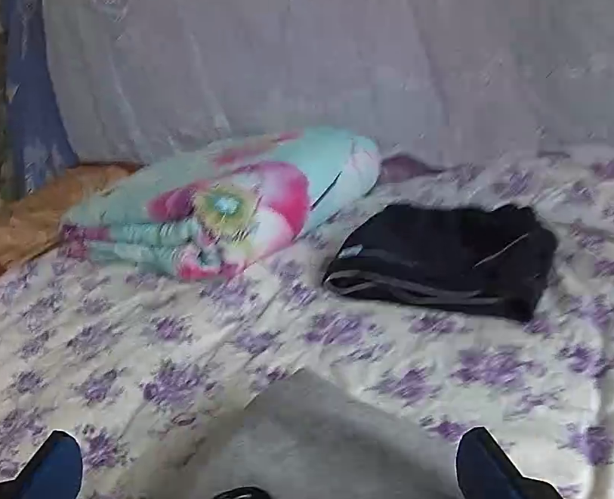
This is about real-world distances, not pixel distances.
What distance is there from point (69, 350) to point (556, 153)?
2.360 feet

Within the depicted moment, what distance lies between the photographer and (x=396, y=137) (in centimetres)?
84.7

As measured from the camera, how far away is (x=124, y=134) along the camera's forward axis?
1.14 metres

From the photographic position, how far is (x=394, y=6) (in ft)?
2.42

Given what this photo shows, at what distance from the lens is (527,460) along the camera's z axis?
0.26 meters

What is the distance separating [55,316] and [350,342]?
0.39 meters

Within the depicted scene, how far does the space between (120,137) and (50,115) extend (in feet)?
1.50

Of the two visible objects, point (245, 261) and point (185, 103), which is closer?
point (245, 261)

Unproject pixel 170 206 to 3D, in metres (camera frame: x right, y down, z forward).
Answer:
(-0.184, -0.061, 0.614)

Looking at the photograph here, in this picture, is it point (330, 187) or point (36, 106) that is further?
point (36, 106)

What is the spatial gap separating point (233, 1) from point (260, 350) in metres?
0.75

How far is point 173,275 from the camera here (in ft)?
2.01

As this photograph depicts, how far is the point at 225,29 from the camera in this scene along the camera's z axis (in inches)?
35.39

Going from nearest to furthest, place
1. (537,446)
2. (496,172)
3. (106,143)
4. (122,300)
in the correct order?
(537,446) < (122,300) < (496,172) < (106,143)

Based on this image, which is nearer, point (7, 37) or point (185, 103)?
point (185, 103)

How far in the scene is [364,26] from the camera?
77.9cm

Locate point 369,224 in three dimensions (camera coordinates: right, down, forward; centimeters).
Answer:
(8.2, -3.4, 60.6)

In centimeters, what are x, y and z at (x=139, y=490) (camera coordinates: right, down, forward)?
(-11.6, 16.7, 27.9)

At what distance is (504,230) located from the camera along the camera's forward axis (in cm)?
51.0

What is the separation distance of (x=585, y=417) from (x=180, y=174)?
694 millimetres

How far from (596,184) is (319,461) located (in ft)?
1.90

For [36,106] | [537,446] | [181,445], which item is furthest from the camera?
[36,106]

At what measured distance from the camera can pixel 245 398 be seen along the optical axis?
1.216ft
